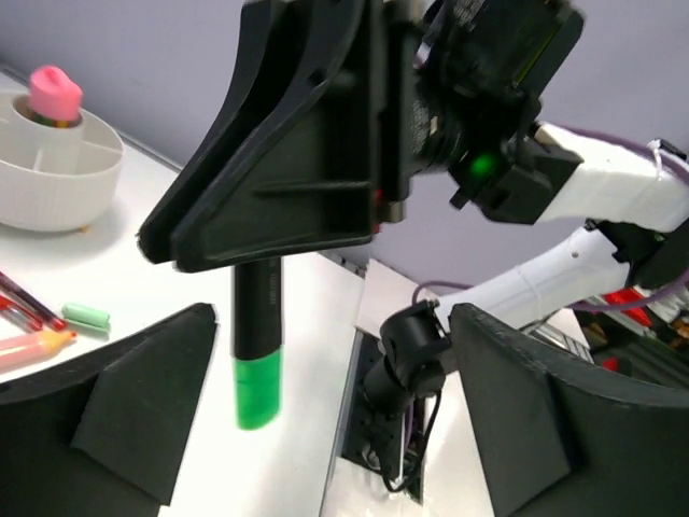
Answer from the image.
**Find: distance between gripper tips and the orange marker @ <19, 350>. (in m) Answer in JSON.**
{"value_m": 0.346}

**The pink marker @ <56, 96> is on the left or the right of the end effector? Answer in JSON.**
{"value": "left"}

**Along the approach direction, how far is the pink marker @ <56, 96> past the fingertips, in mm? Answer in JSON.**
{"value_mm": 300}

